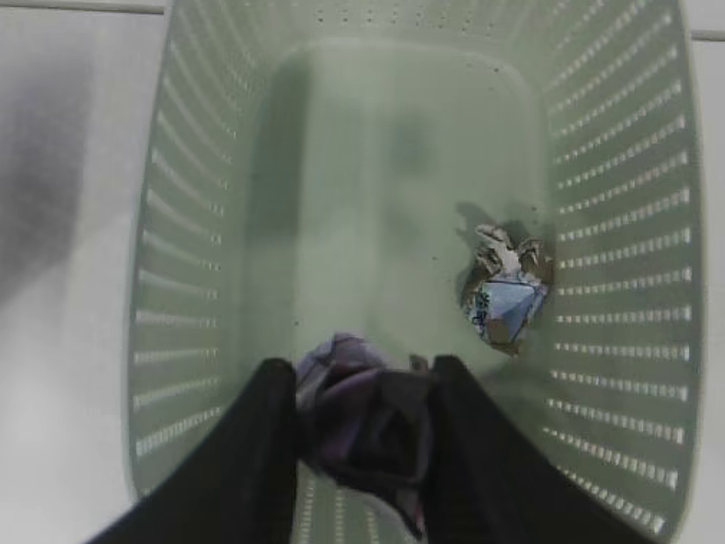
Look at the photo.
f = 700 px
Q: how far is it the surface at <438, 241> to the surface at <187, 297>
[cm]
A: 10.6cm
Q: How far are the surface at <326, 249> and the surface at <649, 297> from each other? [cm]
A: 12.3cm
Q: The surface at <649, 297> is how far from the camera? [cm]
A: 22.1cm
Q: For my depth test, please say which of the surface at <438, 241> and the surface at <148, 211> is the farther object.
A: The surface at <438, 241>
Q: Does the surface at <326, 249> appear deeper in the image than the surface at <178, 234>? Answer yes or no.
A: Yes
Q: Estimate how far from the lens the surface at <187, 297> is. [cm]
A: 23.3cm
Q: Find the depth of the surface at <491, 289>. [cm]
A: 27.3cm
